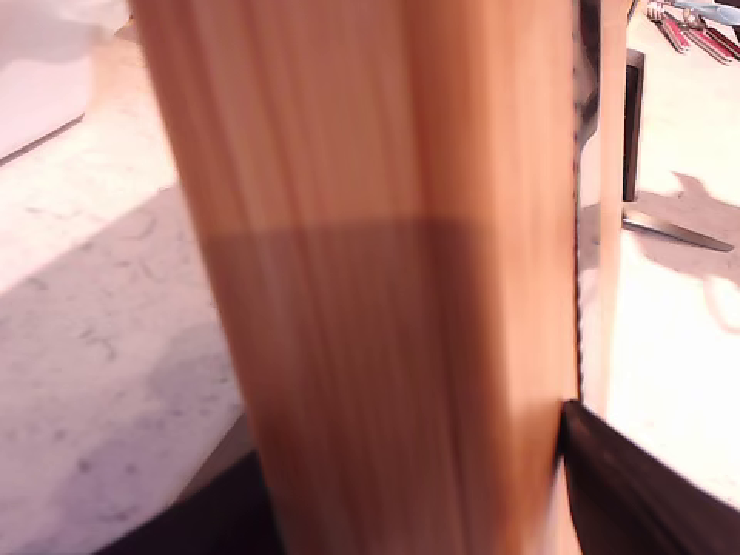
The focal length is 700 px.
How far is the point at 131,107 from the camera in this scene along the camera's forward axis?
42.7 cm

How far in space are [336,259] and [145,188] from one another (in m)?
0.303

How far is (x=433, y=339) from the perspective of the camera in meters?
0.077

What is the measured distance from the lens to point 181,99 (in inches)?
2.69

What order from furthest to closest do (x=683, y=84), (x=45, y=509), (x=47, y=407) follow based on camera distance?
(x=683, y=84)
(x=47, y=407)
(x=45, y=509)

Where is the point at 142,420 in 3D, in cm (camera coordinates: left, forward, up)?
(7.4, 23.7, -4.7)

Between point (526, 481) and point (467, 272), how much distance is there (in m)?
0.037

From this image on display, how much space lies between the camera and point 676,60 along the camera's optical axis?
2.559ft

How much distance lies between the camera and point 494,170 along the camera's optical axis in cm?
7.1

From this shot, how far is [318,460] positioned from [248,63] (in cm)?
4.8

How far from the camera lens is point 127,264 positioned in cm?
30.4

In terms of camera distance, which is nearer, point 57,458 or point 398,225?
point 398,225

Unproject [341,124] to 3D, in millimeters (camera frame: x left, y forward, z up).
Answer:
(3, 67, 15)

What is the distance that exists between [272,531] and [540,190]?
5.9cm

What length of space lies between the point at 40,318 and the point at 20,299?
0.045 ft

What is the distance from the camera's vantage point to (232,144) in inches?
2.73

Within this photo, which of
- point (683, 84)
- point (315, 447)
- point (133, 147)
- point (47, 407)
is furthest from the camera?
point (683, 84)

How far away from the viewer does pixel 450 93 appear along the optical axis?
65 millimetres

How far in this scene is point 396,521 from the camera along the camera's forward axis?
9.0 centimetres

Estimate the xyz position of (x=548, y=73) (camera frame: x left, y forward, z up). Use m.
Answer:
(-0.024, 0.093, 0.028)

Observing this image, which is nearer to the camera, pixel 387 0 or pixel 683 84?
pixel 387 0

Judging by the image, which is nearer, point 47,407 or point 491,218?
point 491,218
